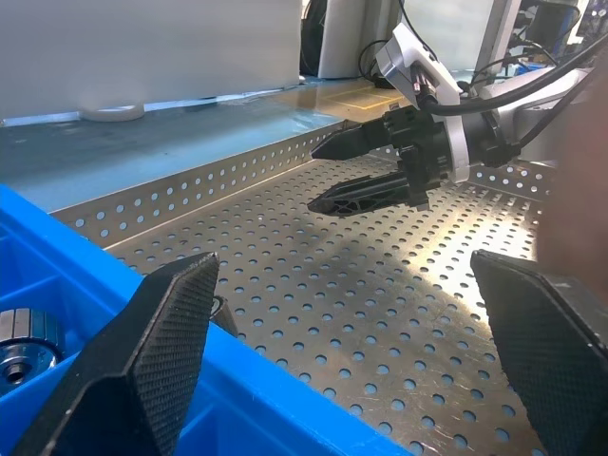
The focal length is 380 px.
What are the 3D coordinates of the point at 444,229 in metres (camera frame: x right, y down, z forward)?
(0.126, -0.001, 0.335)

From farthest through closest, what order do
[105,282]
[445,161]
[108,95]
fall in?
[108,95]
[445,161]
[105,282]

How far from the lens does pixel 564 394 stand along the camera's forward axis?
0.218 ft

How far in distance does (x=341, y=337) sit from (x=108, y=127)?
0.483 meters

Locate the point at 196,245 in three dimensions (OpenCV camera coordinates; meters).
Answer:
(-0.085, 0.012, 0.287)

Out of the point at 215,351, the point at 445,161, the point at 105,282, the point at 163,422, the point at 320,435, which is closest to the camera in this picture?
the point at 163,422

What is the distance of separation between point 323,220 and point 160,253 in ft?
0.463

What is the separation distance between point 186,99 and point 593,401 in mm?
708

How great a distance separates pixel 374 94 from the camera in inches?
35.74

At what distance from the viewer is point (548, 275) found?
0.252ft

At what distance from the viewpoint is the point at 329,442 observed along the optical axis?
0.101 metres

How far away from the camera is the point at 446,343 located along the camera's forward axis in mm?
212

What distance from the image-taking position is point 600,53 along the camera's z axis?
193mm

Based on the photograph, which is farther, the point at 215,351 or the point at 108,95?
the point at 108,95

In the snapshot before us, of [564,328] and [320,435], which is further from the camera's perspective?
[320,435]

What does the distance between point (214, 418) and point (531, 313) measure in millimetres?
103

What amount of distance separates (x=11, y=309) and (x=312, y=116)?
589mm

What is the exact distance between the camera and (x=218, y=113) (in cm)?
64.5

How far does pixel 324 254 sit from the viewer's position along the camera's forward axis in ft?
0.948

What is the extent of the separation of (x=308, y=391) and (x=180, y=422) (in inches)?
1.95

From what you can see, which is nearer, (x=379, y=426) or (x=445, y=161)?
(x=379, y=426)

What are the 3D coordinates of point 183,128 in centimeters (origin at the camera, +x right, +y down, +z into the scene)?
(-18.2, -15.3, 55.3)

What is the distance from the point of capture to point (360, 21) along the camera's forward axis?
1010 mm
